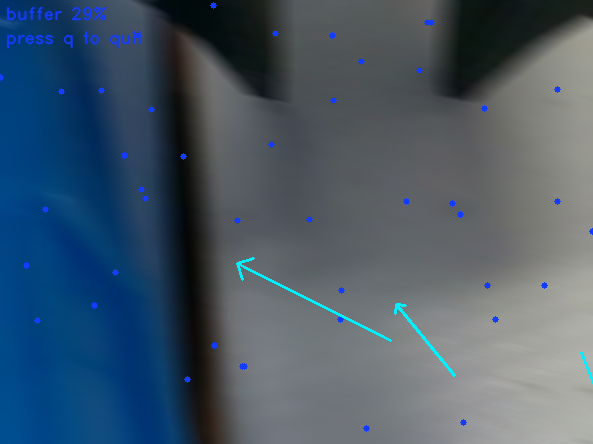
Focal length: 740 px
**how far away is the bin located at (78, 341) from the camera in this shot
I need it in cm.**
8.5

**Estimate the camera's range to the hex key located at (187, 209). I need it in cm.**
14.3

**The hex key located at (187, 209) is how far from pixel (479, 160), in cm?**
5.7

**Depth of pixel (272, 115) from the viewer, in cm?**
14.9

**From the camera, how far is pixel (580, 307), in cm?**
12.7

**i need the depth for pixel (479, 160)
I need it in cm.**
14.0

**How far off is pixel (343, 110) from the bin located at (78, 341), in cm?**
8.0

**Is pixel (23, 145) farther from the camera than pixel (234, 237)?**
Nope.

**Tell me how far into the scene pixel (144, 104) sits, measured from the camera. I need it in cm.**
15.4

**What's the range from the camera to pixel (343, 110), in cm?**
14.8

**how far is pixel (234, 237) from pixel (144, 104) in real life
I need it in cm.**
3.7

